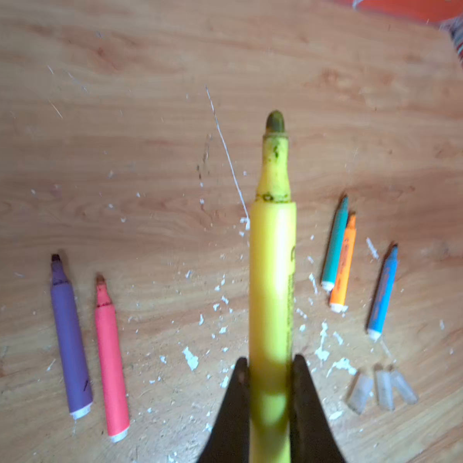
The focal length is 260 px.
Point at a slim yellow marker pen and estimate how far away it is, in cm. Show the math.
Location: (273, 209)
Edges: (249, 286), (293, 287)
Span in pixels = √((293 − 249)² + (287 − 286)²) = 44 px
True span ≈ 1.4 cm
Depth = focal length × true span ÷ span in pixels = 260 × 1.4 ÷ 44 = 8.3 cm
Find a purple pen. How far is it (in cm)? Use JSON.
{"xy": [78, 386], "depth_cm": 20.3}
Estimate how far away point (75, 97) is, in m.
0.272
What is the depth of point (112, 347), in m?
0.218
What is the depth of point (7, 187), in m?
0.232
